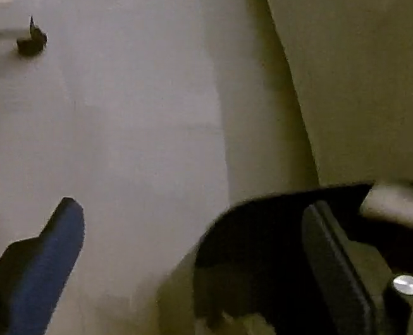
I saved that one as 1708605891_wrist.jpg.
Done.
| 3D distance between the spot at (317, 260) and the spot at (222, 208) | 42.4 centimeters |
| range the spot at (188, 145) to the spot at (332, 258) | 46.2 centimeters |
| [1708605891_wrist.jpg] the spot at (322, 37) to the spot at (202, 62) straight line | 22.1 centimeters |
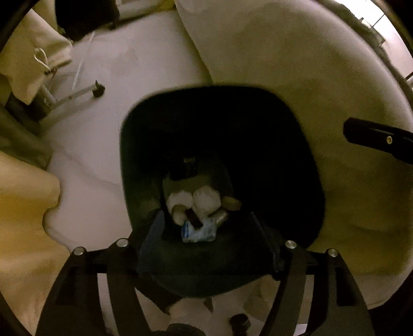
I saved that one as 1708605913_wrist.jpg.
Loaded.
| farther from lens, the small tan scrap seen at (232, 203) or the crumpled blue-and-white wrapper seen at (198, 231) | The small tan scrap |
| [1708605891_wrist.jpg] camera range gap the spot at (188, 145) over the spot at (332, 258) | 45.4 centimeters |
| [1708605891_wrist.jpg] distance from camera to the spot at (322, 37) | 45.3 centimeters |
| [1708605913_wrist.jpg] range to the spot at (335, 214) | 14.5 centimeters |
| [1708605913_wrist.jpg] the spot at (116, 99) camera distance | 44.2 centimeters |
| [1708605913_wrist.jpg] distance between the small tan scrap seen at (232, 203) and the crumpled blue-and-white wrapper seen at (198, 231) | 11.7 centimeters |
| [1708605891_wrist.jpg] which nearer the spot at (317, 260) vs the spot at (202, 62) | The spot at (317, 260) |
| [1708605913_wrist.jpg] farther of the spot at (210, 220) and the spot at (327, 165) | The spot at (210, 220) |
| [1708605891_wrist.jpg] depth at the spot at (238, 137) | 57.9 centimeters |
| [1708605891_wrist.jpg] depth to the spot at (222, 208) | 53.5 centimeters |
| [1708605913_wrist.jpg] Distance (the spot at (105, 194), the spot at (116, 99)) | 31.6 centimeters |
